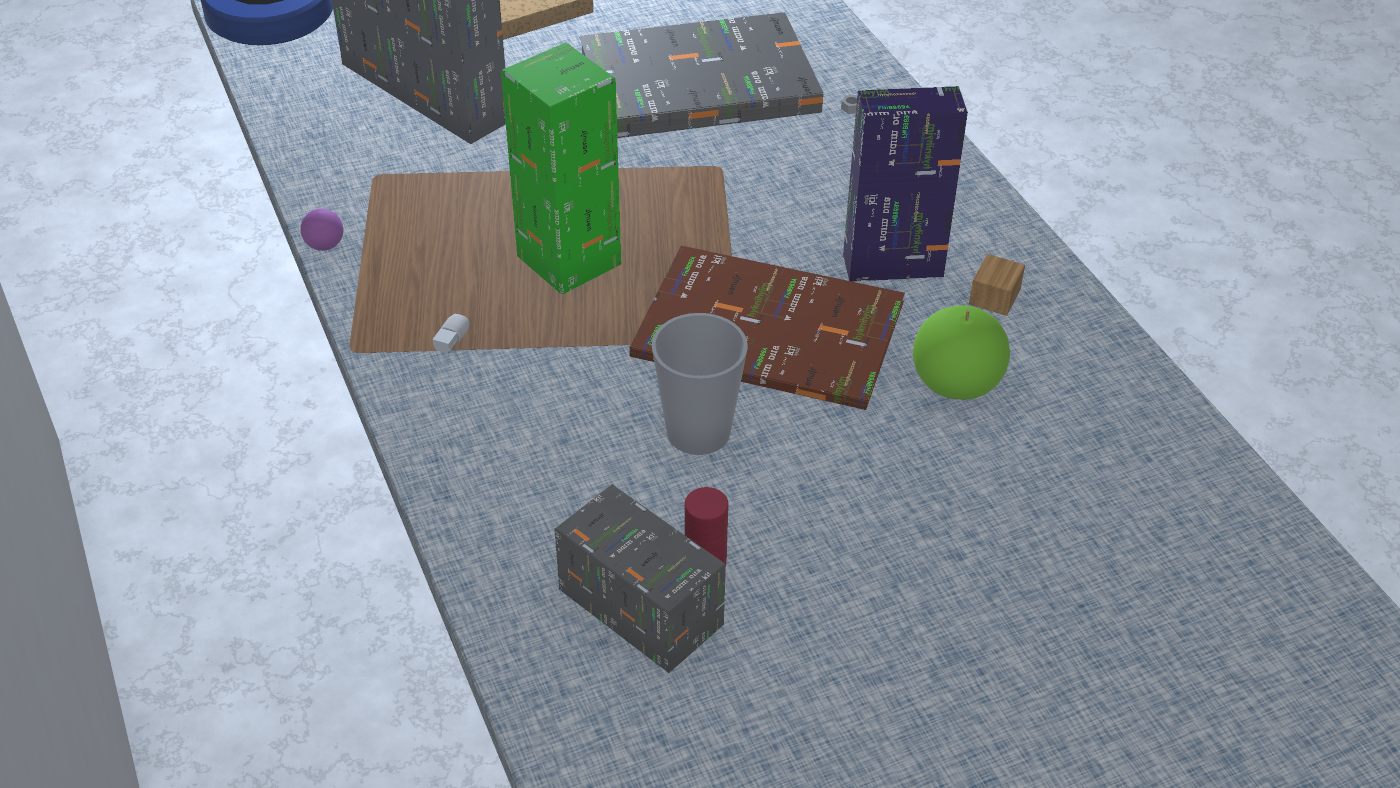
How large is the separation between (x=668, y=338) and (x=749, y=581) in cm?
21.5

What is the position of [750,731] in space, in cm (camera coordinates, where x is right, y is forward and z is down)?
(3.7, 122.6, 24.5)

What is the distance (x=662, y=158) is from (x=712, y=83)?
0.112 m

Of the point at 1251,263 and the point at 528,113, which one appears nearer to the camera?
the point at 528,113

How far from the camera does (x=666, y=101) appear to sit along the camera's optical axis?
1.742 meters

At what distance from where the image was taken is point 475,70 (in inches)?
66.03

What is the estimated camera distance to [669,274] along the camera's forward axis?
1569mm

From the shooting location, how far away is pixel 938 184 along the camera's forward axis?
1.508 meters

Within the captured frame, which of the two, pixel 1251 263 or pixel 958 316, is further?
pixel 1251 263

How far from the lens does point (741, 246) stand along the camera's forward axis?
1616 mm

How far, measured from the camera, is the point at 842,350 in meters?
1.498

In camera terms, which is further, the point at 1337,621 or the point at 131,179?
the point at 131,179

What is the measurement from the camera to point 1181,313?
8.183ft

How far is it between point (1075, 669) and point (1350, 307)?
1454 millimetres

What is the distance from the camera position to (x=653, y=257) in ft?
5.260

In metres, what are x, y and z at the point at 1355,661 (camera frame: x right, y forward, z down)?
(0.495, 1.276, 0.202)

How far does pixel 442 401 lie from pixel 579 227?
0.204 meters
